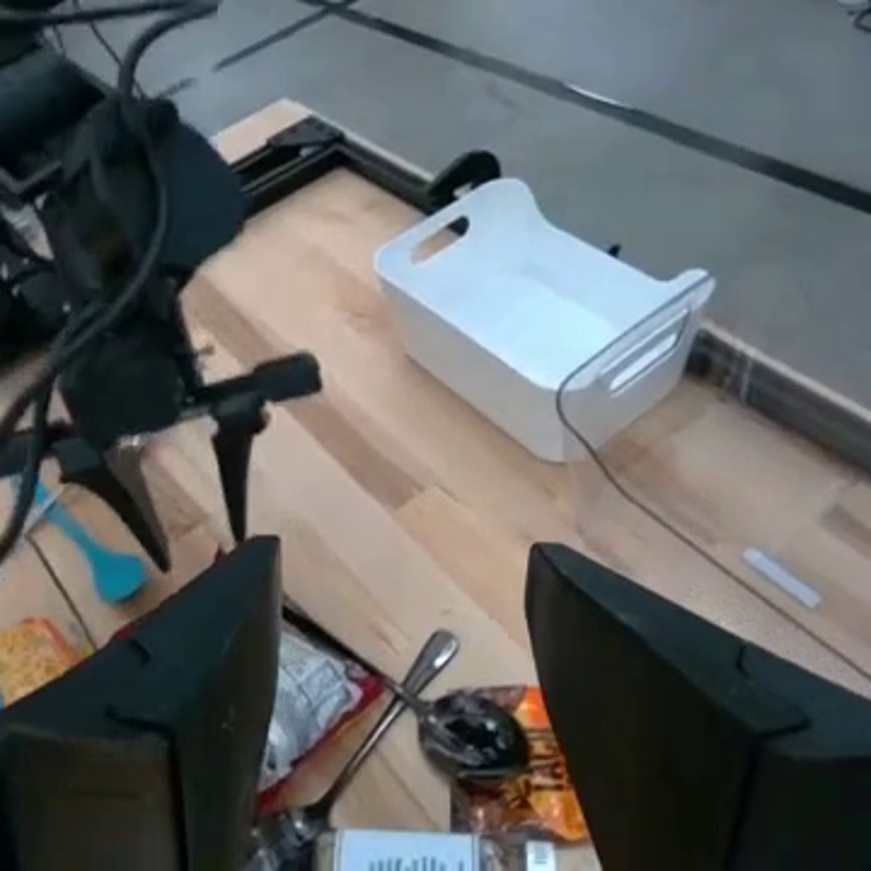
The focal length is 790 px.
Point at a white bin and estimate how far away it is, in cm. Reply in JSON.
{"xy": [518, 303], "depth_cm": 60.9}
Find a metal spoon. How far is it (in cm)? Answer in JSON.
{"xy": [289, 833], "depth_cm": 38.4}
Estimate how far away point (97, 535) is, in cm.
55.4
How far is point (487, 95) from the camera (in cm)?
261.1
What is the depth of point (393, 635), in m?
0.463
